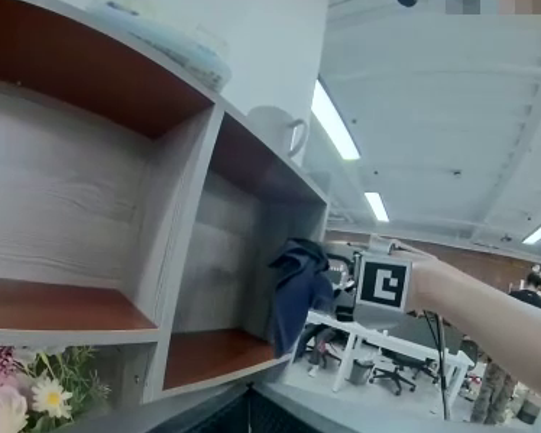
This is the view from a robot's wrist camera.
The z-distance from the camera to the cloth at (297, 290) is 0.256 m.
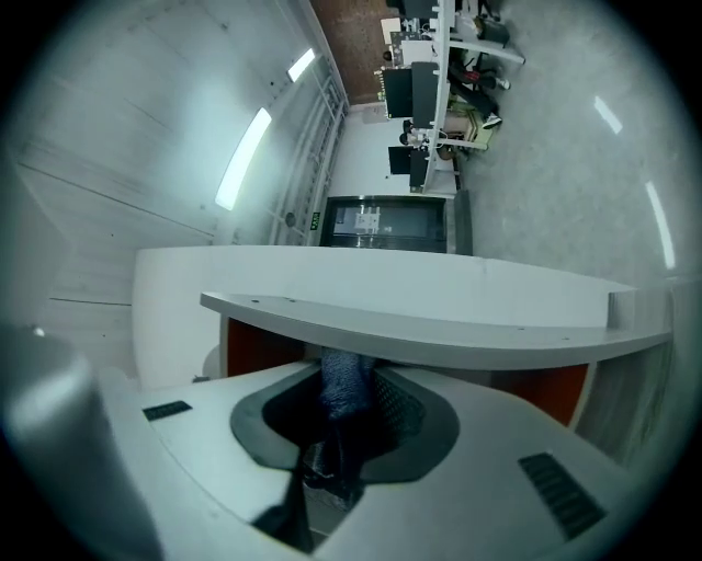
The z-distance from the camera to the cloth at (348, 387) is 0.086 m.
